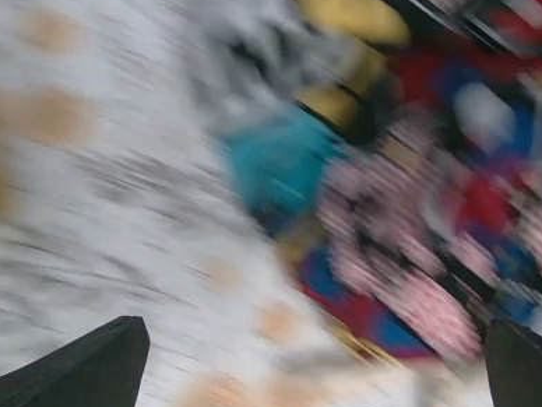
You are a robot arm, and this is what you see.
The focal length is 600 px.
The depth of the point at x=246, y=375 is 30 centimeters.
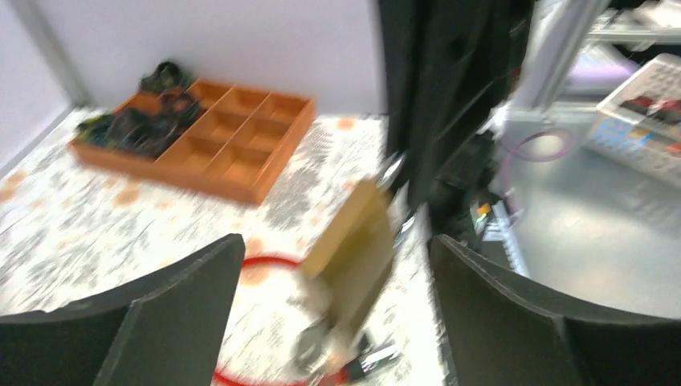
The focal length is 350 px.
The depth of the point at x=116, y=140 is 55 centimeters.
